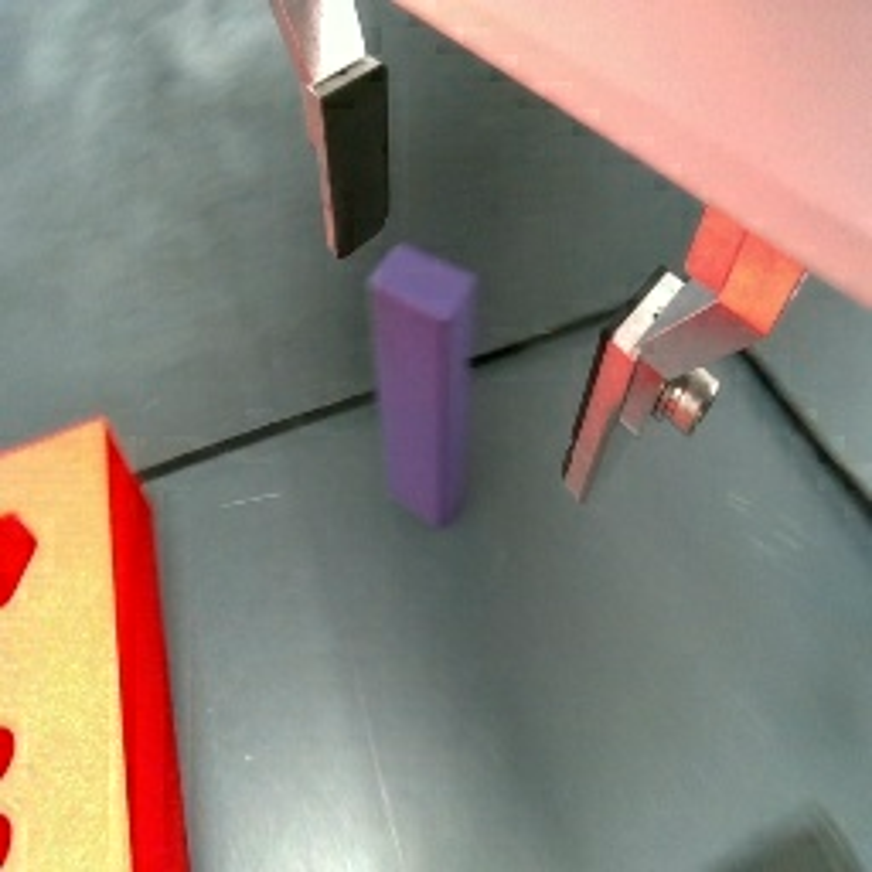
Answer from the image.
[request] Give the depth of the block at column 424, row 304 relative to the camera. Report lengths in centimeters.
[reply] That's 18.4 cm.
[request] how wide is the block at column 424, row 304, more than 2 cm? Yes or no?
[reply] yes
